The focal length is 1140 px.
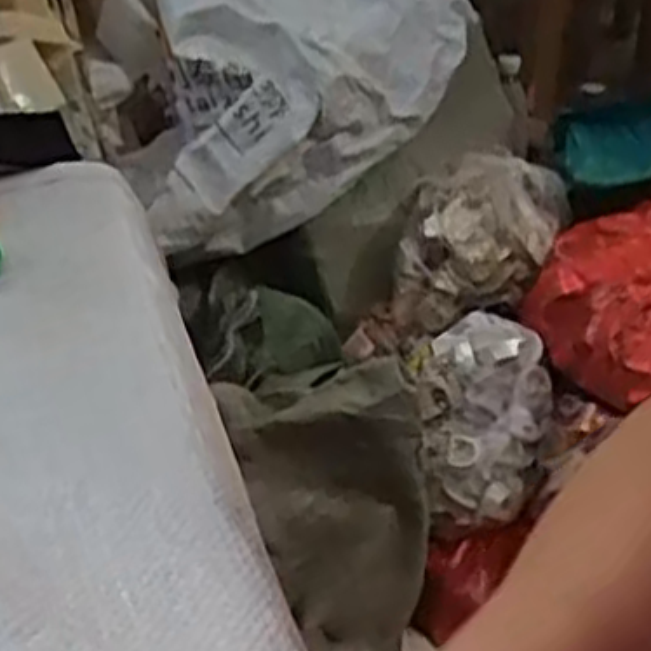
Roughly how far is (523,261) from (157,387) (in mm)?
940

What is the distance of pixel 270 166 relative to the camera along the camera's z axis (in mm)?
1313

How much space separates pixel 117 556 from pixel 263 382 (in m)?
0.895

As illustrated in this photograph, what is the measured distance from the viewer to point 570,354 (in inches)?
47.82

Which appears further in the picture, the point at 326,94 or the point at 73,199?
the point at 326,94

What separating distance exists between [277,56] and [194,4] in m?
0.116

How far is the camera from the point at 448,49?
4.599 feet

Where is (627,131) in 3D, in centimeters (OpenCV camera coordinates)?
(36.2, -23.1, 140.2)

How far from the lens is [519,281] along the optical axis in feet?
4.325

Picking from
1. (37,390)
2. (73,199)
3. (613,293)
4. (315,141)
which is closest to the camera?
(37,390)

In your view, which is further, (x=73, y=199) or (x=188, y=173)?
(x=188, y=173)

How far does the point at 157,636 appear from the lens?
0.330 meters

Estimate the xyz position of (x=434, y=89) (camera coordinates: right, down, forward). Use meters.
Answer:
(0.129, -0.280, 1.393)

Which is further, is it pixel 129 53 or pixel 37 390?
pixel 129 53

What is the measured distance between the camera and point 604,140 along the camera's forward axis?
4.547 ft

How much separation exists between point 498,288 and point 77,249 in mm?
847

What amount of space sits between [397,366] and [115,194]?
526mm

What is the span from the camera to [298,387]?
4.003ft

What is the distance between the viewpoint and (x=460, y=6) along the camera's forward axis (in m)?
1.411

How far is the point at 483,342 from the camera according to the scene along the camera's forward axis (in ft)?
3.977

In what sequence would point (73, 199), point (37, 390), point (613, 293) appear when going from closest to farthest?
1. point (37, 390)
2. point (73, 199)
3. point (613, 293)

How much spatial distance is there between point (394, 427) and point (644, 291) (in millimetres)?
338

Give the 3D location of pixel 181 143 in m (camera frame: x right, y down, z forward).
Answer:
(-0.164, -0.206, 1.310)
